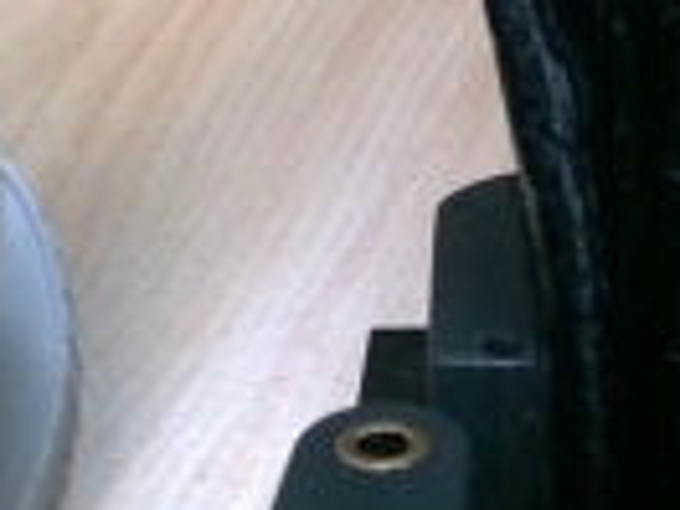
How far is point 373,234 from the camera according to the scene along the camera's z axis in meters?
0.268

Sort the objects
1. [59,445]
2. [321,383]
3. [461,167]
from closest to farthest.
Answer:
[59,445]
[321,383]
[461,167]

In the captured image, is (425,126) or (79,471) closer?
(79,471)

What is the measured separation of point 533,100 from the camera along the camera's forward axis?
8.1 cm

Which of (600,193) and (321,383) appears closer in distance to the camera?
(600,193)

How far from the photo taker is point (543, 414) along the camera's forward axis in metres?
0.081

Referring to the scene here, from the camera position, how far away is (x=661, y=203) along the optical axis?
0.082 m

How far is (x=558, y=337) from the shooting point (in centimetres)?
8.3

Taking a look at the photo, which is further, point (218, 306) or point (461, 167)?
point (461, 167)

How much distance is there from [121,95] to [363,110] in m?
0.060

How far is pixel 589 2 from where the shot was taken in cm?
8.3

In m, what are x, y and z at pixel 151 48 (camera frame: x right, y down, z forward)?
(-0.047, -0.053, 0.290)

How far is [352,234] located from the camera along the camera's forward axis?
267 millimetres

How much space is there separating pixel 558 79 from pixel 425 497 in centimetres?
3.2

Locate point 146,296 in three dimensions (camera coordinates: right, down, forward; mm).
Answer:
(-42, 9, 254)

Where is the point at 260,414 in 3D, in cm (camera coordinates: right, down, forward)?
(-1.6, 3.4, 24.2)

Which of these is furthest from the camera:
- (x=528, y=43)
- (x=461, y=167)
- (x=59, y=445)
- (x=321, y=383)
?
(x=461, y=167)

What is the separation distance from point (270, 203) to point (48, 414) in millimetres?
73

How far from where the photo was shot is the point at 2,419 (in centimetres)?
22.3

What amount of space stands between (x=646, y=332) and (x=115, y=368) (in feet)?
0.581

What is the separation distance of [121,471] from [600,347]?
0.167 m

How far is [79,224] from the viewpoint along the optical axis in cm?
26.2
